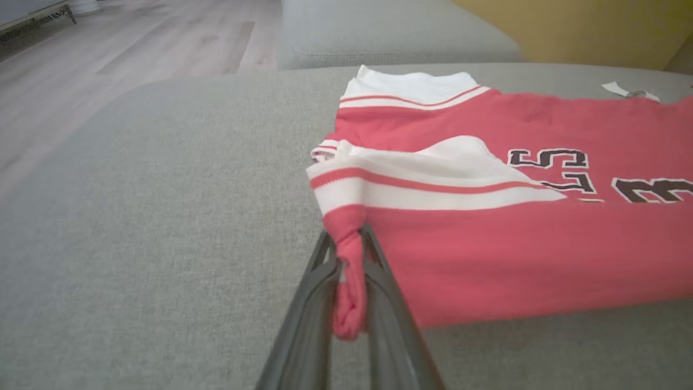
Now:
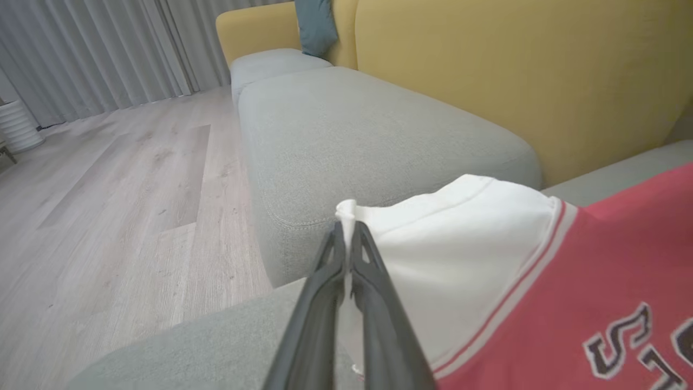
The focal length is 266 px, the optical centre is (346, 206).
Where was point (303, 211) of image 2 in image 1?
[315, 45]
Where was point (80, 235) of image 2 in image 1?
[131, 83]
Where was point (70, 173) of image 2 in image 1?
[124, 39]
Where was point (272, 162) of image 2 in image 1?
[301, 18]
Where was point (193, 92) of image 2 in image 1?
out of view
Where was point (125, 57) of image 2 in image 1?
out of view
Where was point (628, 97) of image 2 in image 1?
[611, 12]
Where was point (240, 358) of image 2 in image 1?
[251, 73]
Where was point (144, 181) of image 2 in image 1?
[189, 55]
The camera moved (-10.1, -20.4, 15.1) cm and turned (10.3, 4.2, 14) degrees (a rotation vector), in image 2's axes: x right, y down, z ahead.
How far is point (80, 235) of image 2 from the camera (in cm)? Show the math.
In image 1: (131, 83)
Lens distortion: too large to triangulate
Depth ≈ 100.6 cm
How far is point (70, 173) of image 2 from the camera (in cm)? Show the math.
In image 1: (124, 39)
Lens distortion: too large to triangulate
Depth ≈ 152.3 cm
